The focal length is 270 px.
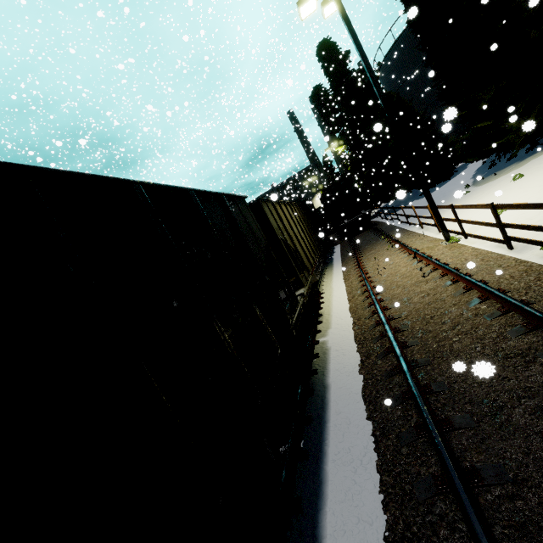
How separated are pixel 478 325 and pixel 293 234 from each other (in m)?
6.55

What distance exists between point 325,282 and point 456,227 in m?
6.01

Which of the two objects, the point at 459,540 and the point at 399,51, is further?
the point at 399,51

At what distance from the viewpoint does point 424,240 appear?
1196 centimetres

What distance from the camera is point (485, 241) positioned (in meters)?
8.60

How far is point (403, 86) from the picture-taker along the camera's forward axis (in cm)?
2522

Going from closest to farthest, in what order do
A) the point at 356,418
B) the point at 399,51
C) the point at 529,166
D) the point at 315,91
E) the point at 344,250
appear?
the point at 356,418 < the point at 529,166 < the point at 344,250 < the point at 399,51 < the point at 315,91

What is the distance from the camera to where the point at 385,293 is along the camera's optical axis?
8375mm

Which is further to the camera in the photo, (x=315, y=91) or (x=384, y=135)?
(x=315, y=91)

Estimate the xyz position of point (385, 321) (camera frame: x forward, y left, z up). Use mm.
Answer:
(6242, -2624, -1161)

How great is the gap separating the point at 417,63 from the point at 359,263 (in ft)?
70.3

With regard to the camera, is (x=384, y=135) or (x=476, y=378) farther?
(x=384, y=135)

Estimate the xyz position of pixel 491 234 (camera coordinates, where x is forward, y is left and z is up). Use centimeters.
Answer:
(871, -706, 118)

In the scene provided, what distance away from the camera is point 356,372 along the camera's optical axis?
5.57m

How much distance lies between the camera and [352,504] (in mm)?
3137

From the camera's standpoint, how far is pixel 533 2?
15.7ft

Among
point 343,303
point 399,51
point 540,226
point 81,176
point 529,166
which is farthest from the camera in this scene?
point 399,51

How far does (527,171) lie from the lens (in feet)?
37.0

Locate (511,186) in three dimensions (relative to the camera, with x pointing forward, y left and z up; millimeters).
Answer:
(11062, -9766, 3474)

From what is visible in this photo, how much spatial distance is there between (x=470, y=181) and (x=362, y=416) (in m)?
17.9

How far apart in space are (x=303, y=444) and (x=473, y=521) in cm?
241

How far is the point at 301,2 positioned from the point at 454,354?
11.8 metres

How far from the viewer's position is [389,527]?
9.19 feet
